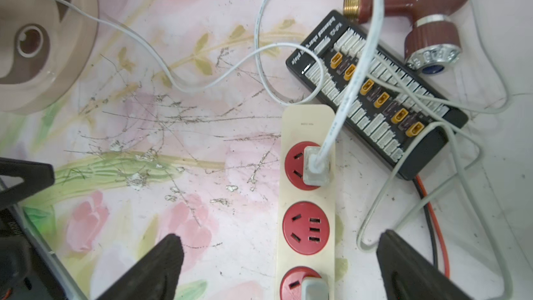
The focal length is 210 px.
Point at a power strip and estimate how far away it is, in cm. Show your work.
Pixel: (307, 205)
Opposite edges: (278, 210), (334, 210)
Apparent size = 334 - 278 = 56 px
Real size ≈ 4.5 cm
Depth = focal length · real size / apparent size = 210 · 4.5 / 56 = 16.9 cm
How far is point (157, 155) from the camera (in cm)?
24.3
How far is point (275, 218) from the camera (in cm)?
20.4
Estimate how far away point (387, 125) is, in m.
0.179
